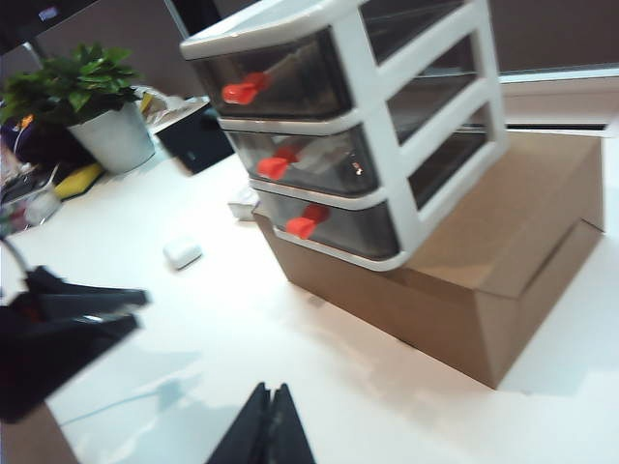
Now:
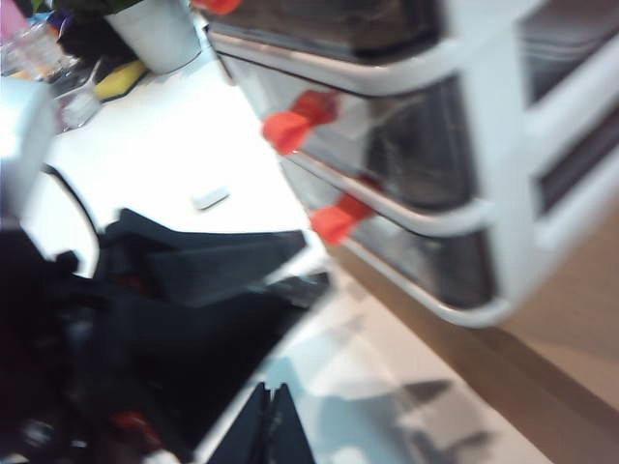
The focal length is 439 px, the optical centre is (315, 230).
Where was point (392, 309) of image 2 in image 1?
[343, 305]
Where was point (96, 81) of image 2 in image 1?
[55, 183]
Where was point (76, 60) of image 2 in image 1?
[34, 167]
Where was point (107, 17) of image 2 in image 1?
[70, 128]
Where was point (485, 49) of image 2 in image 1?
[371, 112]
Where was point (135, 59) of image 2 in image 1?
[94, 162]
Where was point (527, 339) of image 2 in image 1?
[420, 268]
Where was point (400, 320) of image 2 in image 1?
[350, 312]
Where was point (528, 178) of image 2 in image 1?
[403, 178]
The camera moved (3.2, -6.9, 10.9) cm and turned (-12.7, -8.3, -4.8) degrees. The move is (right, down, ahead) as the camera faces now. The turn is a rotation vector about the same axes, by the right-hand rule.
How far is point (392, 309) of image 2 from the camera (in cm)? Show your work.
Same point in image 1: (343, 305)
Lens distortion: small
Without the rotation = (343, 305) rotated by (12.7, 8.3, 4.8) degrees = (405, 212)
Shift in y = 212 - 309 = -97 px
Pixels from centre = 212 - 230 = -18 px
Depth = (focal length × move down - pixels from centre × move ahead) / shift = (439 × (-6.9) - (-18) × 10.9) / (-97) = (-3029.1 - (-196.2)) / (-97) = -2832.9 / (-97) = 29.2 cm
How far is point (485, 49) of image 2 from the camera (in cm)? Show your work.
Same point in image 1: (371, 112)
Lens distortion: small
Without the rotation = (371, 112) rotated by (12.7, 8.3, 4.8) degrees = (461, 2)
Shift in y = 2 - 49 = -47 px
Pixels from centre = 2 - 230 = -228 px
Depth = (focal length × move down - pixels from centre × move ahead) / shift = (439 × (-6.9) - (-228) × 10.9) / (-47) = (-3029.1 - (-2485.2)) / (-47) = -543.9 / (-47) = 11.6 cm
